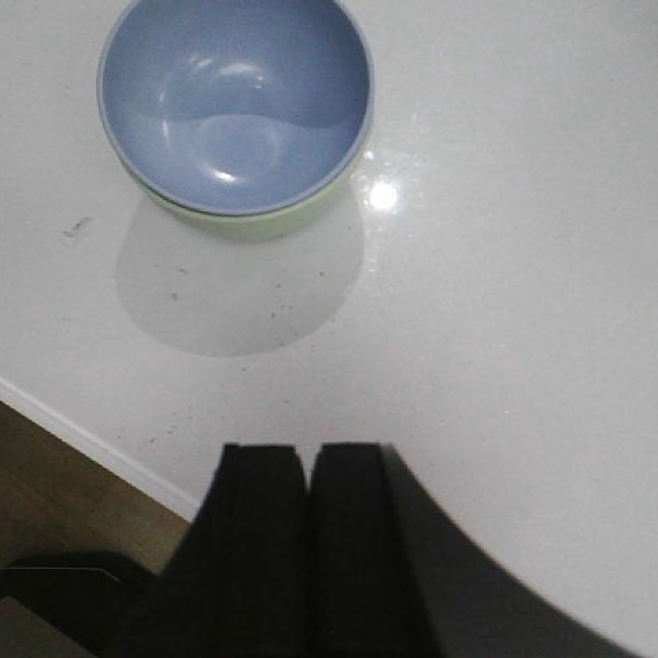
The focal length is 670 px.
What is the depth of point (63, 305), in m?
0.373
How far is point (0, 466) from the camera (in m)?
1.091
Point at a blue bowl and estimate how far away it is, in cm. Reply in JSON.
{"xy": [235, 102], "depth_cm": 39.0}
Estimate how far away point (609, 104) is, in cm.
40.7
